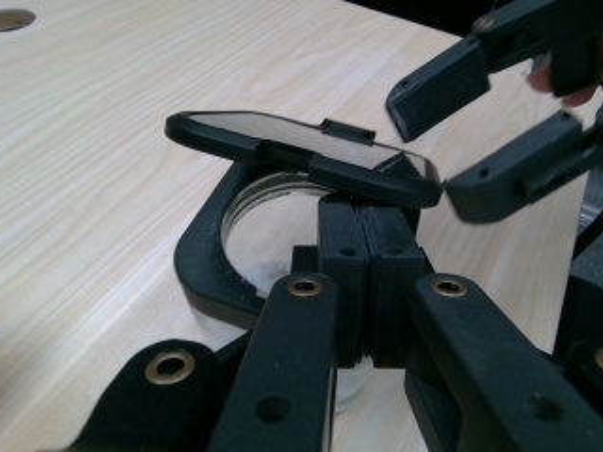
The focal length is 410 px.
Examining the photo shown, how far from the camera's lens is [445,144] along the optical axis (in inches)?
11.95

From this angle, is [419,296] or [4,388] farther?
[4,388]

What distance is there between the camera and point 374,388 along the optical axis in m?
0.19

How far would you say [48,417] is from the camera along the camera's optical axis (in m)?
0.18

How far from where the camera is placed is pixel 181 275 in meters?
0.12

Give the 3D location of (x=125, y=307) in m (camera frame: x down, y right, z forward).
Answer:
(0.041, -0.088, 0.211)

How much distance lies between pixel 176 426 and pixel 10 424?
17.5cm

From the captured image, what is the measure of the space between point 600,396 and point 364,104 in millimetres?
309

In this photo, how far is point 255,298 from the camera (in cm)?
10.4

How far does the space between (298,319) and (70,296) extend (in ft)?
0.62

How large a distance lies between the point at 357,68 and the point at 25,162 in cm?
26.9

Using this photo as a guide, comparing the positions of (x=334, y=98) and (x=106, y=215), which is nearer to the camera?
(x=106, y=215)

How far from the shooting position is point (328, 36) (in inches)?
16.03

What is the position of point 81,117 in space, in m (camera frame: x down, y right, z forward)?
(-0.080, -0.160, 0.308)

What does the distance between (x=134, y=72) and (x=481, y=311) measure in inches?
14.21

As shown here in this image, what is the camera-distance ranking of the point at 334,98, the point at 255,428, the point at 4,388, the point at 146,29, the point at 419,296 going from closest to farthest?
the point at 255,428, the point at 419,296, the point at 4,388, the point at 334,98, the point at 146,29

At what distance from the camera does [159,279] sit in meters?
0.22

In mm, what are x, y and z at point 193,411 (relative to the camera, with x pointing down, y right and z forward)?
(24, -14, 53)

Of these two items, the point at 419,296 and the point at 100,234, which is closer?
the point at 419,296

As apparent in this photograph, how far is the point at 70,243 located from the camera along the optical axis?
0.771 ft

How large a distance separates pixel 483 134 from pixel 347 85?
120 mm

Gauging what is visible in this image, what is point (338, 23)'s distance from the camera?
1.408 feet

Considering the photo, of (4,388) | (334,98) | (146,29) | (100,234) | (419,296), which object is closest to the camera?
(419,296)
